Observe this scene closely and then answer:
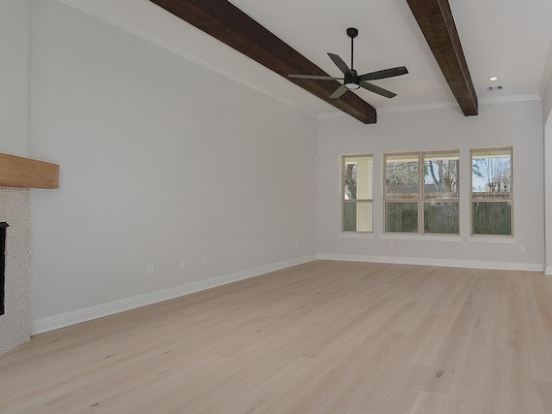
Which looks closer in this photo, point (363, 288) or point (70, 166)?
point (70, 166)

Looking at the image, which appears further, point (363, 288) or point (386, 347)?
point (363, 288)

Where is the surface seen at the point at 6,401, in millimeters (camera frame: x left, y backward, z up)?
(1535, -2413, -1110)

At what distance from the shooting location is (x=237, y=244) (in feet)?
21.3

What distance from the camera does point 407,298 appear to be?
5186 mm

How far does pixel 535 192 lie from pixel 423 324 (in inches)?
197

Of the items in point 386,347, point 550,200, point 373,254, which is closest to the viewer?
point 386,347

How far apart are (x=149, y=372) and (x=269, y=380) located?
2.68 ft

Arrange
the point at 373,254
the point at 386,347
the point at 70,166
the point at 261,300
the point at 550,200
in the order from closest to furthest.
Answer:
the point at 386,347, the point at 70,166, the point at 261,300, the point at 550,200, the point at 373,254

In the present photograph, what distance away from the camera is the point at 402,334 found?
367 centimetres

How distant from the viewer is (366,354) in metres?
3.19

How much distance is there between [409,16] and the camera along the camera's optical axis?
4.42 m

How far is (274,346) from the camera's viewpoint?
11.1 ft

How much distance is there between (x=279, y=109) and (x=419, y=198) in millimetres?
3404

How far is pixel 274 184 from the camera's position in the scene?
24.8ft

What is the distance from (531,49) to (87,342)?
19.7ft

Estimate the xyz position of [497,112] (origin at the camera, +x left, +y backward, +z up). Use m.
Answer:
(-4.08, -7.74, 1.73)

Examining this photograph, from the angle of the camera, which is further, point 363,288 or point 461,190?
point 461,190

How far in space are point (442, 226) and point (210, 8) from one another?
639 centimetres

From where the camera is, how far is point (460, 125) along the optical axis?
8.03 meters

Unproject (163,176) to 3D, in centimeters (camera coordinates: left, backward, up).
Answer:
(135, -509, 36)

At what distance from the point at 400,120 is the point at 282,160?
8.60ft

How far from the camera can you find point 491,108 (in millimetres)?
7776
